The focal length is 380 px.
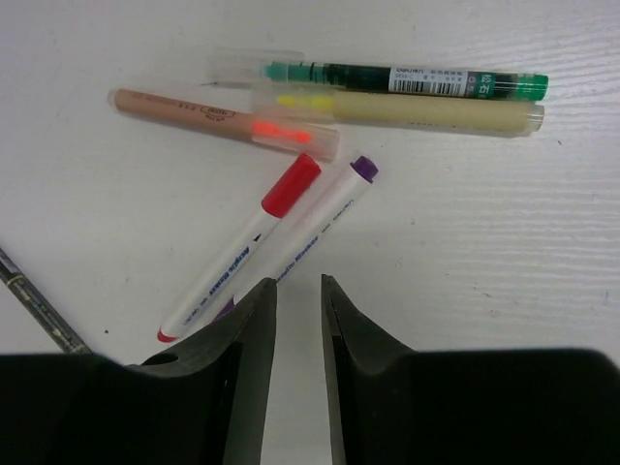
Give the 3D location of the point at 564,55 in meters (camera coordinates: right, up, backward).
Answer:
(0.097, 0.069, -0.145)

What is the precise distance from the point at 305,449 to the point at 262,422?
9.6 centimetres

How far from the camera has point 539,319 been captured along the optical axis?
159 millimetres

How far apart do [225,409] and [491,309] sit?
132 millimetres

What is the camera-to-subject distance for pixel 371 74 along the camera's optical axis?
15.6cm

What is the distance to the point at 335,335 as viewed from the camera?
9.0cm

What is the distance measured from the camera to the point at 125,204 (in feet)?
0.672

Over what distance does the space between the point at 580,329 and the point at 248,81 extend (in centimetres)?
17.9

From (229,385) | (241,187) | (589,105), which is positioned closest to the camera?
(229,385)

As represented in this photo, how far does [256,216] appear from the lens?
7.04 inches

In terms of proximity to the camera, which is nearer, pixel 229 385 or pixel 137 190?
pixel 229 385

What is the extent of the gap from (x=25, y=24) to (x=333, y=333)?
0.794ft

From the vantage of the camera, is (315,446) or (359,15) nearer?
(359,15)

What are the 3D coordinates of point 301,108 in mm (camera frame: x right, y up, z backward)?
(-4, 56, -167)

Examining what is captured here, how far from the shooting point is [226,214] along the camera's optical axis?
7.50 inches

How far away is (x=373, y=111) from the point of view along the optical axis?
0.521 feet

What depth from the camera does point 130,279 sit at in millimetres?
210

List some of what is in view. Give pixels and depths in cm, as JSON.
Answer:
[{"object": "red marker", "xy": [238, 254], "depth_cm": 18.4}, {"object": "green pen", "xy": [407, 77], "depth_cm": 15.2}, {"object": "orange highlighter", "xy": [194, 110], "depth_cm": 17.9}]
